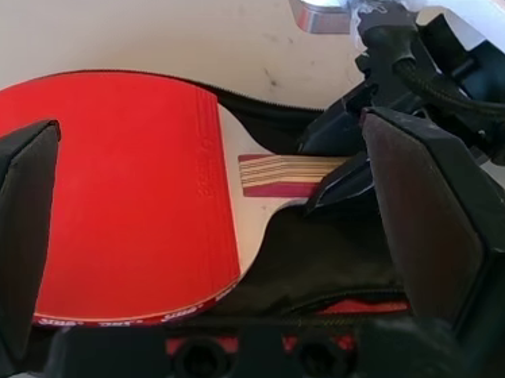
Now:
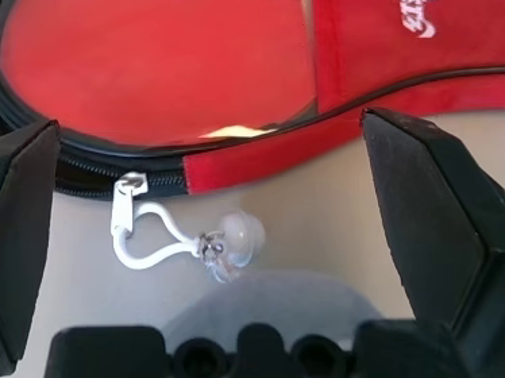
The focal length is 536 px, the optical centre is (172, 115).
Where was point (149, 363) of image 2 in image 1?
on the gripper
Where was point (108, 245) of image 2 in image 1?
out of view
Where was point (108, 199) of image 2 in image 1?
hidden
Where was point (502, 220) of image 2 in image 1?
on the gripper
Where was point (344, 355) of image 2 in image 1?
on the gripper
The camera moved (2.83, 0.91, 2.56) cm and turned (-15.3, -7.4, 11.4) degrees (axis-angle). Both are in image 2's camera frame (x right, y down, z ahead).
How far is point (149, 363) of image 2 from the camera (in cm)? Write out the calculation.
In image 1: it moves with the camera, so can't triangulate
Estimated depth ≈ 6.1 cm
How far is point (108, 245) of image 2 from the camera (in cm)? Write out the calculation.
In image 1: out of view, so can't triangulate
Estimated depth ≈ 21.0 cm
